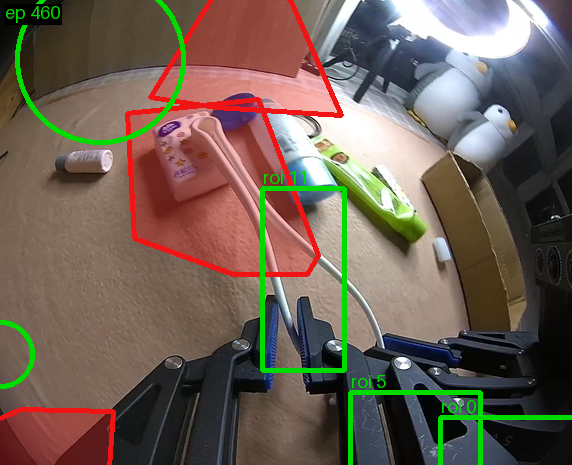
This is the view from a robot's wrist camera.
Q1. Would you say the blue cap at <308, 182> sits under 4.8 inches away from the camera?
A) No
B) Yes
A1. A

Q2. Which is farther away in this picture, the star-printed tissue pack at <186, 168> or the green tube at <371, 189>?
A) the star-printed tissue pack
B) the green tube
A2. B

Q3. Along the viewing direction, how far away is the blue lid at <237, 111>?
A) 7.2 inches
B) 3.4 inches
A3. A

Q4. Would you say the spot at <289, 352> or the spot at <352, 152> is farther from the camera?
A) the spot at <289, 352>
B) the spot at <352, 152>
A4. B

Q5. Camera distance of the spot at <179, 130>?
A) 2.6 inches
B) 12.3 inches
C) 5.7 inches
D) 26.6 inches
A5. C

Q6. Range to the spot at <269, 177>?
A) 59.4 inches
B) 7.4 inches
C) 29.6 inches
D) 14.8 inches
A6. B

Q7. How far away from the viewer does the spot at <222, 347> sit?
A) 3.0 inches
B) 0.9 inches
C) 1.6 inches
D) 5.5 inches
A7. A

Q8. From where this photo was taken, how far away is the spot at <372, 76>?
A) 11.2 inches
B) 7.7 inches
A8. A

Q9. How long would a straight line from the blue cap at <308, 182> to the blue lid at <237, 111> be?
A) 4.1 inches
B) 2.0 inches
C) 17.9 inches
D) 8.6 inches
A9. A

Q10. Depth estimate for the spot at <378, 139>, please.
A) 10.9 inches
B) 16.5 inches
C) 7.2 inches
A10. A

